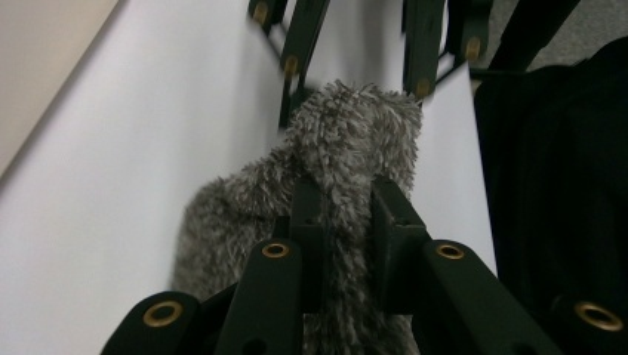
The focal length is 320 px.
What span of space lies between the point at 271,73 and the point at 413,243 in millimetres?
164

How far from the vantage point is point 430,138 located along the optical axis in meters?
0.196

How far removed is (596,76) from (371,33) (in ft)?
0.744

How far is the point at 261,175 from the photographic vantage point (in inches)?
4.05

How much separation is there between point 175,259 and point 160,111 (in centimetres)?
9.3

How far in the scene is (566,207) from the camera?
0.243 meters

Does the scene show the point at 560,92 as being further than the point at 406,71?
Yes

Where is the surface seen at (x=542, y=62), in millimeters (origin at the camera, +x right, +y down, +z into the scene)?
(668, -337, 932)

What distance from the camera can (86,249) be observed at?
0.594 ft

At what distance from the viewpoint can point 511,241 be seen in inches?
9.77

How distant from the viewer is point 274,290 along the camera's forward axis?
2.28 inches

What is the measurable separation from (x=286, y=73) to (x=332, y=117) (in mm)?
45

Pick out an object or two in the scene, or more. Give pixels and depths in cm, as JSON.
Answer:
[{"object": "fabric", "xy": [348, 148], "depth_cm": 9.2}]

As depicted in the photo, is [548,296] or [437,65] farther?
[548,296]

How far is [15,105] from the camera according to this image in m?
0.178

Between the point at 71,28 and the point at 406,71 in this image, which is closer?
the point at 406,71

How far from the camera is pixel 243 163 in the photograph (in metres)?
0.192

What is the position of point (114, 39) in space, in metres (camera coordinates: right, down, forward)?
(-0.135, -0.094, 0.216)
